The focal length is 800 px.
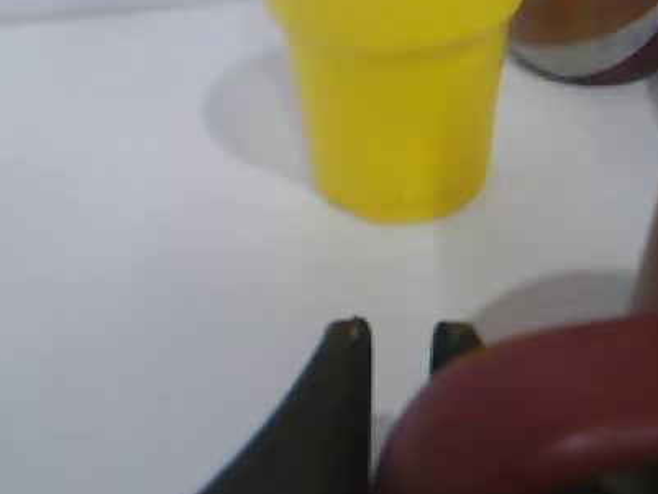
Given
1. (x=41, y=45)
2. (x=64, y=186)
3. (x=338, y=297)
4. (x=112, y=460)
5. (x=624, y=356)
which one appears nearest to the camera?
(x=624, y=356)

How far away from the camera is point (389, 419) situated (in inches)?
6.16

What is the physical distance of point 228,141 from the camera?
23.1 centimetres

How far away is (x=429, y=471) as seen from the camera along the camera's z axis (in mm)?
71

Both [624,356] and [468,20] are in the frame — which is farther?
[468,20]

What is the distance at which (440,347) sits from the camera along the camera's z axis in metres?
0.11

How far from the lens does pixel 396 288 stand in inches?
7.16

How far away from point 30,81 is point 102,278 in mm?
104

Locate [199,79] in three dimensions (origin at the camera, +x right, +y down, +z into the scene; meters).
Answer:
(-0.042, -0.054, 0.259)

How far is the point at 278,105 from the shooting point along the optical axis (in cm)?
24.3

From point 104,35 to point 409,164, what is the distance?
152mm

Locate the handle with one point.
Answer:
(562, 412)

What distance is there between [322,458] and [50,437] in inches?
3.75

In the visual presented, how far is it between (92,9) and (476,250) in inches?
7.41

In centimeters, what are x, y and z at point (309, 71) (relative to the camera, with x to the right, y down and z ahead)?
(-0.4, -3.9, 17.6)

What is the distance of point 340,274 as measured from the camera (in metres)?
0.19

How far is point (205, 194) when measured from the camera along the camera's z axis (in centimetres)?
21.4

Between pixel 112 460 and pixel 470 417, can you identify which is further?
pixel 112 460
